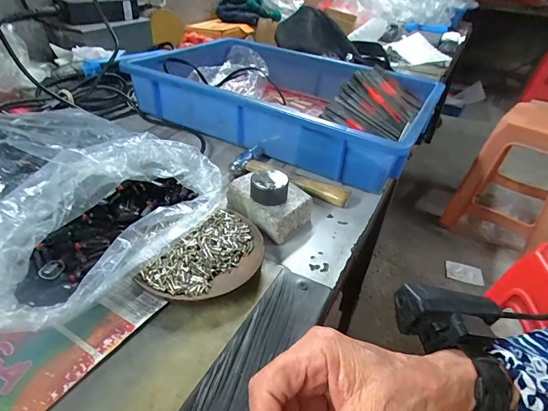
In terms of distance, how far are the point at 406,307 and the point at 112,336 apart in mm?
213

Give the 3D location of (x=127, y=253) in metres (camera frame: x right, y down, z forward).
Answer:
(-0.118, 0.038, 0.286)

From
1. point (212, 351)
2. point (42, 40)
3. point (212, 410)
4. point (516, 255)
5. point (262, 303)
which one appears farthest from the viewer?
point (516, 255)

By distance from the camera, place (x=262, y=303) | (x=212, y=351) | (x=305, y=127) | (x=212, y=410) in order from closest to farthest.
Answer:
(x=212, y=410) < (x=212, y=351) < (x=262, y=303) < (x=305, y=127)

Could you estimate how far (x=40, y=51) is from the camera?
607mm

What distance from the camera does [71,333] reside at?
9.99 inches

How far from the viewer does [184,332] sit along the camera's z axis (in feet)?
0.865

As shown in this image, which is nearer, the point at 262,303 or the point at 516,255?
the point at 262,303

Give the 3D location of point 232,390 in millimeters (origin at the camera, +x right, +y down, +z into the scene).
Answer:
(-26, 117, 223)

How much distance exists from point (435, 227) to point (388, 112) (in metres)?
1.190

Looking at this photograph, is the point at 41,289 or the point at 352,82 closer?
the point at 41,289

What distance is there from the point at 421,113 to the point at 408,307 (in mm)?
287

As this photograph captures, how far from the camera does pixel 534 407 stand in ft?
0.738

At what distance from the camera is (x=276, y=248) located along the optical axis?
1.135 ft

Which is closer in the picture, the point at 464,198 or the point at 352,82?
the point at 352,82

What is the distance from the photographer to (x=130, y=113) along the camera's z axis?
1.865ft

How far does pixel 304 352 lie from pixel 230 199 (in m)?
0.229

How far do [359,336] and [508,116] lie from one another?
93.7 cm

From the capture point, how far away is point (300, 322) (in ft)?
0.876

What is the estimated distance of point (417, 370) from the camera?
0.645ft

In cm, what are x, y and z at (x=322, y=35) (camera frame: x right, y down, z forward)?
(10.6, -37.3, 77.4)

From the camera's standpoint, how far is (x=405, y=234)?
57.14 inches

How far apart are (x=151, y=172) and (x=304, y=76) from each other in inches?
17.41
